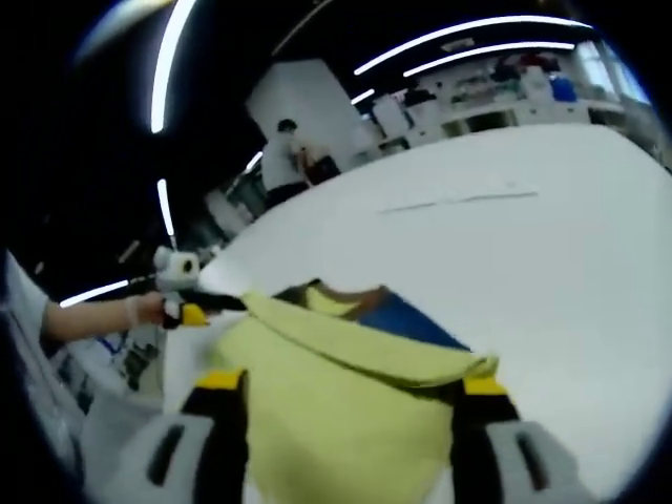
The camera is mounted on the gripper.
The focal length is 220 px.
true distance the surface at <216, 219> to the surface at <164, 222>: 146 cm
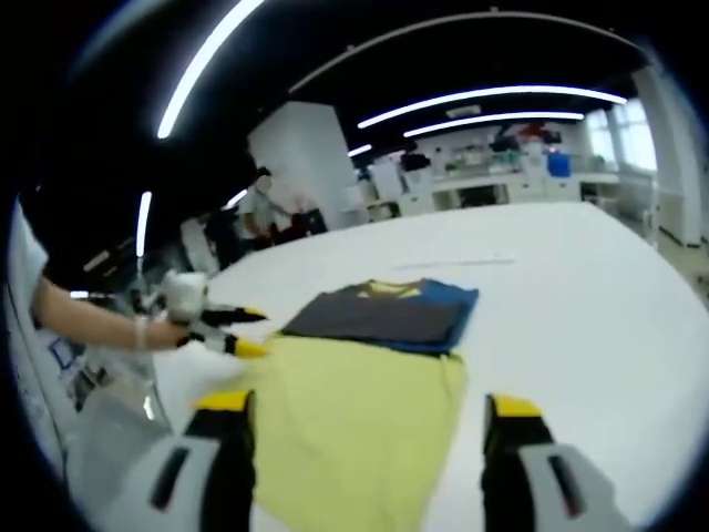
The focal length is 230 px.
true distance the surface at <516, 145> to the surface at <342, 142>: 428 cm
